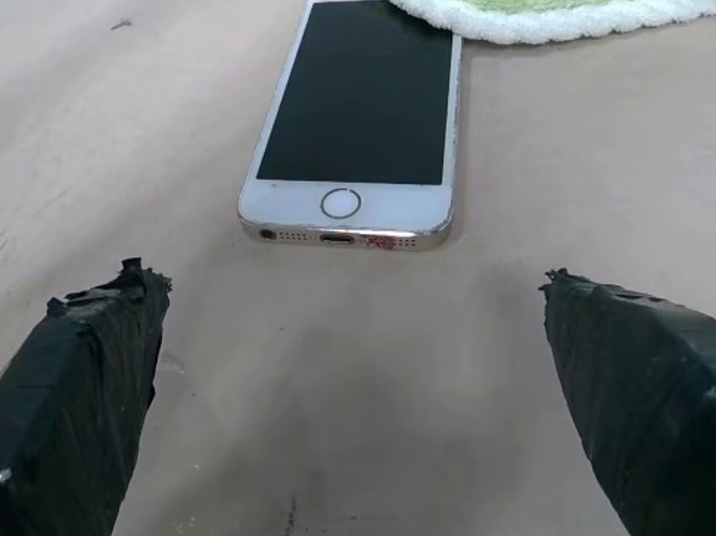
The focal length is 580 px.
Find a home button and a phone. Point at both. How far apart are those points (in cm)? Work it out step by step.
Home button: pixel (339, 203), depth ≈ 14.8 cm
Phone: pixel (352, 167), depth ≈ 15.5 cm
Difference in the image plane ≈ 1.1 cm
Depth difference = 15.5 - 14.8 = 0.7 cm
Straight-line distance = √(difference in the image plane² + depth difference²) = √(1.1² + 0.7²) = 1.3 cm
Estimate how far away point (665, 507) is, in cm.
6.8
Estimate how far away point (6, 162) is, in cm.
19.2
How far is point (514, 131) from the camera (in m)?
0.158
